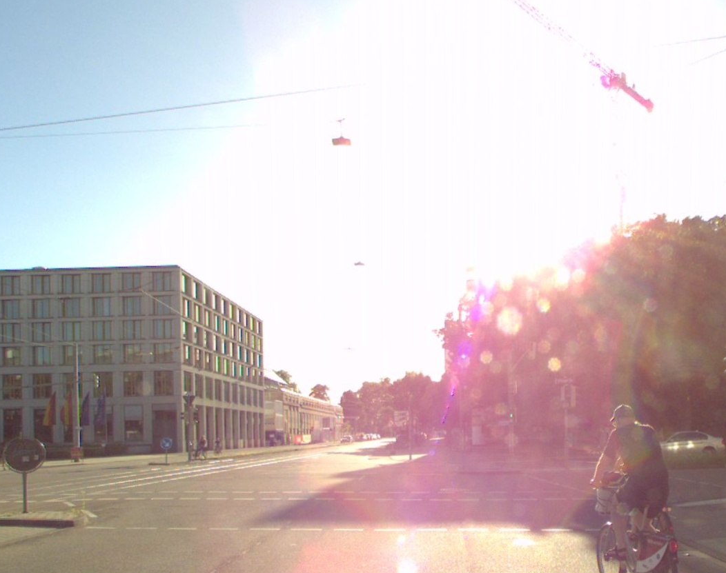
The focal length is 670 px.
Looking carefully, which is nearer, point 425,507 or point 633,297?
point 425,507

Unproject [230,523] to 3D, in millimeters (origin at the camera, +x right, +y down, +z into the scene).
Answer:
(-2323, 4131, 11595)

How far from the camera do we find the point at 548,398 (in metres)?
42.4

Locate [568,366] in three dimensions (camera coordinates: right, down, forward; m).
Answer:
(13.13, 4.89, 41.25)

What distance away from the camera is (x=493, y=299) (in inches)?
1938

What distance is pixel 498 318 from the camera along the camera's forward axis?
46.4 metres

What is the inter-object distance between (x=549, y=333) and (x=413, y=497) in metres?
32.3

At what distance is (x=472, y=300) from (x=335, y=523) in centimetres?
4131

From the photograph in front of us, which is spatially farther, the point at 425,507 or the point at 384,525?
the point at 425,507

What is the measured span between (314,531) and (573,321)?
35.0m

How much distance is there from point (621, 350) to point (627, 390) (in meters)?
3.19

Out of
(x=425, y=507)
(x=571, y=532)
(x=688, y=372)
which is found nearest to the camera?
(x=571, y=532)

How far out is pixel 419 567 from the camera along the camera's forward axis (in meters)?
7.40

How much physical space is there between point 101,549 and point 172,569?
1839 millimetres

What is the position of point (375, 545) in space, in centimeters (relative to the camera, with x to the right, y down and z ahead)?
(18, 359, 902)

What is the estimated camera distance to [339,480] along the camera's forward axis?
70.1 feet

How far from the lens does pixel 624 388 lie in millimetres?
41592

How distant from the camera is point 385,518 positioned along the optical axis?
1197 centimetres

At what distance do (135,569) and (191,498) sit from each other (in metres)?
8.95

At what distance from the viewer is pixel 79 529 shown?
433 inches

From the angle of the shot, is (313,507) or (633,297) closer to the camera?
(313,507)

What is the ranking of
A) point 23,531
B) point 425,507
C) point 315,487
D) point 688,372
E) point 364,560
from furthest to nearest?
point 688,372 → point 315,487 → point 425,507 → point 23,531 → point 364,560

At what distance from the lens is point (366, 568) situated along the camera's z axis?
7404 mm
